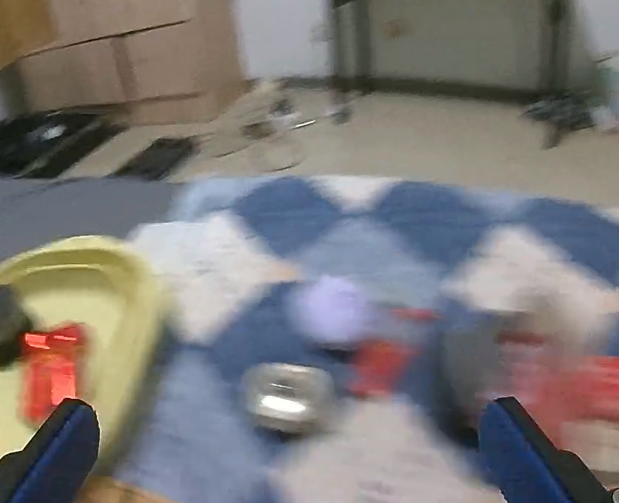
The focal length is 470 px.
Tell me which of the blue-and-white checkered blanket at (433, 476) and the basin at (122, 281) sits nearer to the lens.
The blue-and-white checkered blanket
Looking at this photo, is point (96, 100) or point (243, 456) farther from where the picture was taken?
Point (96, 100)
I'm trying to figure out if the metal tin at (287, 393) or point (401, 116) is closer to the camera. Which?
The metal tin at (287, 393)
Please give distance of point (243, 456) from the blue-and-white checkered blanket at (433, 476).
5.0 in
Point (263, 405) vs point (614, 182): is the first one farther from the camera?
No
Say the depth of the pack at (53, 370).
13.0 in
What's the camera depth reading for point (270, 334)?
14.7 in
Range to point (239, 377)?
13.7 in
